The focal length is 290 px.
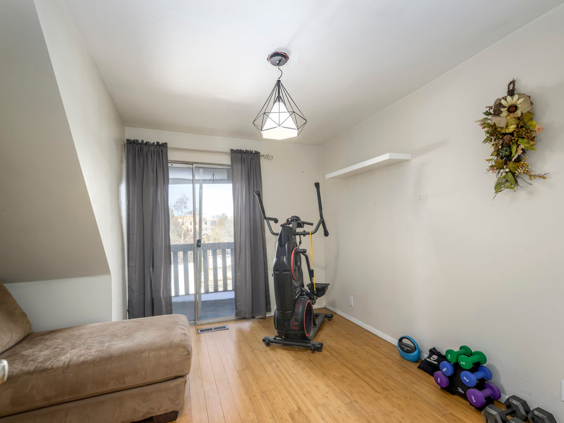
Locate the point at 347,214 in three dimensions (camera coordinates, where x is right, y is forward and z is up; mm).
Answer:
(876, 3859, -42)

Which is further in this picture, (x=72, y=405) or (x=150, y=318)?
(x=150, y=318)

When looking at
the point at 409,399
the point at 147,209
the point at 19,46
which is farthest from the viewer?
the point at 147,209

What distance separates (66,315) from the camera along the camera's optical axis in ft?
8.04

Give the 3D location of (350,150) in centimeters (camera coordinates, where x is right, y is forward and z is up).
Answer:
(90, 379, 80)

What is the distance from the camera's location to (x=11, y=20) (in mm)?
1217

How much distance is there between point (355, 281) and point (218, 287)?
1843 mm

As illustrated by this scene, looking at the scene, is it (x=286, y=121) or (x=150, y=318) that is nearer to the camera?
(x=286, y=121)

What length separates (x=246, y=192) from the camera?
3929mm

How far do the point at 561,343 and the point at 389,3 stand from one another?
227 cm

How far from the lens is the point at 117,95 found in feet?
8.85

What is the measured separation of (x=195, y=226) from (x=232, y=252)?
625 millimetres

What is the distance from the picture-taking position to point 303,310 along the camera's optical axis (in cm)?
299

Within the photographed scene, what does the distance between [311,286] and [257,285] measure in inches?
32.1

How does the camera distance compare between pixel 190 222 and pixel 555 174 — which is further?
pixel 190 222

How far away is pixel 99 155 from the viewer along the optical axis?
2293mm

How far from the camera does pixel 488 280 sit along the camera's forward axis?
7.04 feet

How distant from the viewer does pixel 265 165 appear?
4.17m

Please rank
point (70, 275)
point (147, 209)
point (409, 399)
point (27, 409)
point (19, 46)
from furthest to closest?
1. point (147, 209)
2. point (70, 275)
3. point (409, 399)
4. point (27, 409)
5. point (19, 46)

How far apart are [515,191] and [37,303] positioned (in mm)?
3790

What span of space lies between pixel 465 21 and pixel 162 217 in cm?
339

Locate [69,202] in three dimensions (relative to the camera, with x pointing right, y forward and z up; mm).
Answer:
(-1472, 1975, 60)

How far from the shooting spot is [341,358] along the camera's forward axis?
2.73 metres
